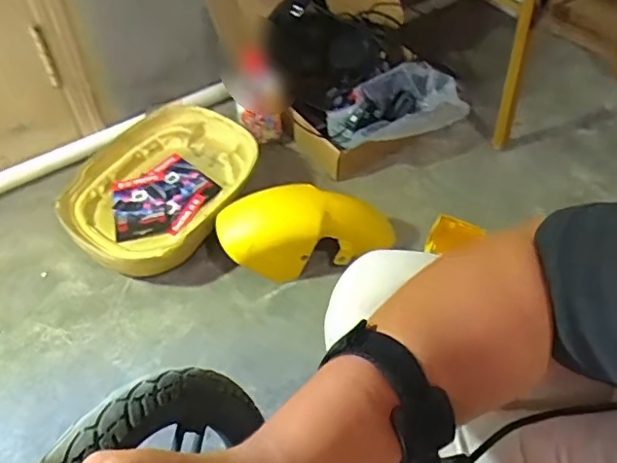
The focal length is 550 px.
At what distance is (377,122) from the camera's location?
44.60 inches

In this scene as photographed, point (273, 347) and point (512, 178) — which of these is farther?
point (512, 178)

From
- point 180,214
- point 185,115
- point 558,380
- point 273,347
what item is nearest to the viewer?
point 558,380

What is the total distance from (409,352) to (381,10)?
1159 millimetres

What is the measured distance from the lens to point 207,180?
3.575 feet

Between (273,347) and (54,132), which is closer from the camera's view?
(273,347)

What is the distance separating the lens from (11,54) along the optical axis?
1.00 metres

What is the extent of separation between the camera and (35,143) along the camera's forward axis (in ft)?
3.75

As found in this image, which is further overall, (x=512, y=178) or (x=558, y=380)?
(x=512, y=178)

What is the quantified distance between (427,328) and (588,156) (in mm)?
1168

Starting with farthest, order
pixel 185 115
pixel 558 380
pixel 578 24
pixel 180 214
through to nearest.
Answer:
pixel 578 24
pixel 185 115
pixel 180 214
pixel 558 380

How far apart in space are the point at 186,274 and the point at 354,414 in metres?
0.83

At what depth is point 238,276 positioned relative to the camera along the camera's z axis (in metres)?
1.01

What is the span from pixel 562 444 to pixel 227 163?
850 millimetres

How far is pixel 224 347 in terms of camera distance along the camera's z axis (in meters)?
0.93

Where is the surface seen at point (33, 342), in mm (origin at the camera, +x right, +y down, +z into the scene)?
(-468, 190, 934)

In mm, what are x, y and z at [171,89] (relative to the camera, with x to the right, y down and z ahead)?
(-325, -336, 1305)

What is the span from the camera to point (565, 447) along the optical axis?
366 mm

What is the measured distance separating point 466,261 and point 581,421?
148 millimetres

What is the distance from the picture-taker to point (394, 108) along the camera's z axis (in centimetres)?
119.3

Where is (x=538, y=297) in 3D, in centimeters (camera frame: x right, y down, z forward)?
(12.6, 3.6, 30.1)

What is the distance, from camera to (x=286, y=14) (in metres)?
1.11

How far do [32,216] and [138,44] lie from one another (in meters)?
0.44
